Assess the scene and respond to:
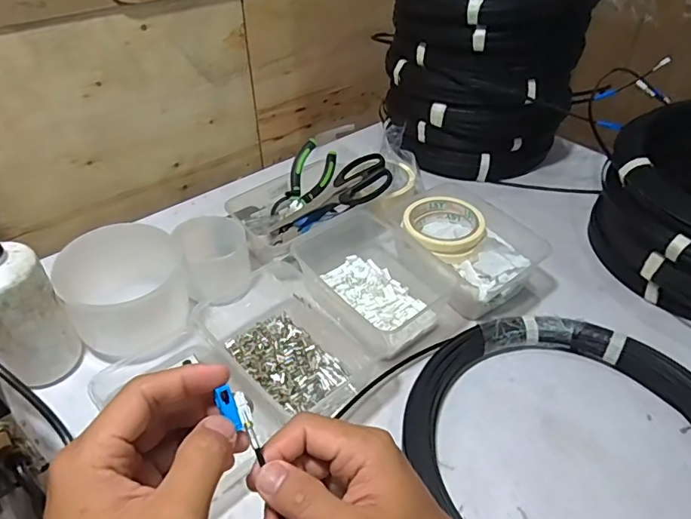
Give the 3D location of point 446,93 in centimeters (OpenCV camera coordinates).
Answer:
(14.2, -23.4, 70.9)

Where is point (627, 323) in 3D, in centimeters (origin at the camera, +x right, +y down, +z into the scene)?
(31.5, 7.2, 56.4)

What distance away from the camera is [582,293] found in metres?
0.610

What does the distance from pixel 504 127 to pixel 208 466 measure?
0.641m

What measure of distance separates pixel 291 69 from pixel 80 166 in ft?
1.298

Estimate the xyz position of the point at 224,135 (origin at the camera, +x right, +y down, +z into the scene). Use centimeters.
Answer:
(-21.3, -21.8, 88.7)

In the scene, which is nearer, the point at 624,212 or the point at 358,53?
the point at 624,212

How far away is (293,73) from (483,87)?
15.07 inches

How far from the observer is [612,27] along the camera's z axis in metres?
1.164

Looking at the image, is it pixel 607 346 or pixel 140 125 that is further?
pixel 140 125

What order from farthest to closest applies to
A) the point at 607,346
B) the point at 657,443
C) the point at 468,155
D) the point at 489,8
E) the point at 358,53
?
the point at 358,53 → the point at 468,155 → the point at 489,8 → the point at 607,346 → the point at 657,443

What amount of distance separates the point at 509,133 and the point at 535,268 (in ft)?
0.715

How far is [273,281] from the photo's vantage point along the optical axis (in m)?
0.626

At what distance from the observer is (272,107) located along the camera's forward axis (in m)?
0.919

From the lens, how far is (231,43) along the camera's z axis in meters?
0.808

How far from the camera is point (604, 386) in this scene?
510 millimetres

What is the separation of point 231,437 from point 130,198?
2.203 feet

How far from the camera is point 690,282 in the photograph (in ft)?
1.726

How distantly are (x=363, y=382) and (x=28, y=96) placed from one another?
0.572 m

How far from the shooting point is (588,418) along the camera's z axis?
484 millimetres

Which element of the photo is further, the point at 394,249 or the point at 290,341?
the point at 394,249

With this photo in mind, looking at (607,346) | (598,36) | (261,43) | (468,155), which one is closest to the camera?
(607,346)

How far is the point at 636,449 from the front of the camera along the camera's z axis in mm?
463
